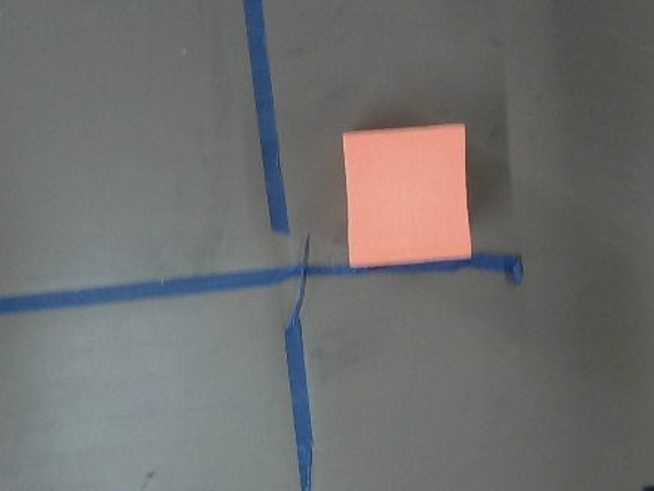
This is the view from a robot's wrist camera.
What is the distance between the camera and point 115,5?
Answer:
0.379 metres
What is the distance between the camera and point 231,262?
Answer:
0.397 metres
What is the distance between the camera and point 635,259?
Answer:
0.389 metres
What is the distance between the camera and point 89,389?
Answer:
0.409 metres
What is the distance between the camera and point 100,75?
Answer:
0.384 metres
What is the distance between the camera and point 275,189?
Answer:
0.390 metres
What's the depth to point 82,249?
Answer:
0.398 metres
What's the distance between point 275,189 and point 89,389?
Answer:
0.159 metres
